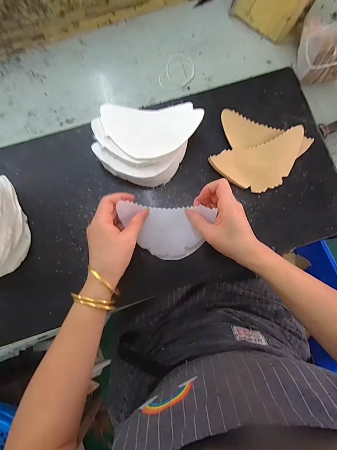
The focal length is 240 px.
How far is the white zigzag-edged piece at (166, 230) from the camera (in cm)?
34.6
